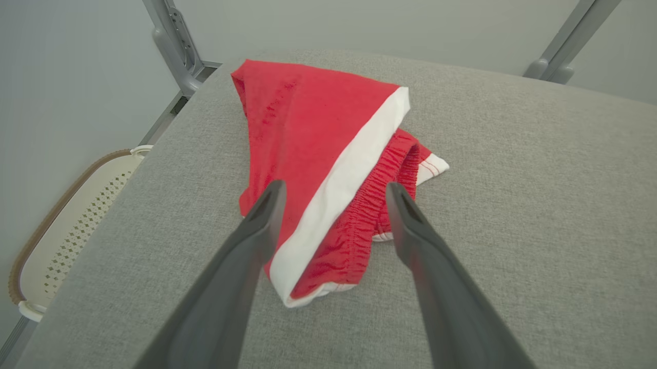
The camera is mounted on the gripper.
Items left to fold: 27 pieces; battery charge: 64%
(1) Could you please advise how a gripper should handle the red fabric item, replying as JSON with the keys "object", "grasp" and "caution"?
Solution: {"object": "red fabric item with white trim", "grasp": "pinch a raised fold gently between the fingers and lift slowly", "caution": "avoid pressing hard into the surface below or tugging on the gathered parts"}
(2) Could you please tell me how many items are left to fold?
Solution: There are 27 pieces left to fold.
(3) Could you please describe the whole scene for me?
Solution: A crumpled red garment with white trim lies on a grey, fabric-like surface, with two dark gripper fingers reaching in from the bottom of the view. A pale perforated basket with a brown rim sits at the left edge. Grey metal posts stand against a plain, light background.
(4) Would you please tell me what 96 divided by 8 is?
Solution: 96 divided by 8 is 12.
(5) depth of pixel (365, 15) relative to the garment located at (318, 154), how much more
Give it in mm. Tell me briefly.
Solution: From the camera, pixel (365, 15) is more distant than the garment located at (318, 154) by 429mm.
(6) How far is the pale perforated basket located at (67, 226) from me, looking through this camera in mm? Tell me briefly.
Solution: The depth of the pale perforated basket located at (67, 226) is 444mm.
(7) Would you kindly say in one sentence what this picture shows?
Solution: The picture shows a robot gripper's view of a rumpled red and white piece of clothing on a grey surface, with a light perforated basket off to the left.
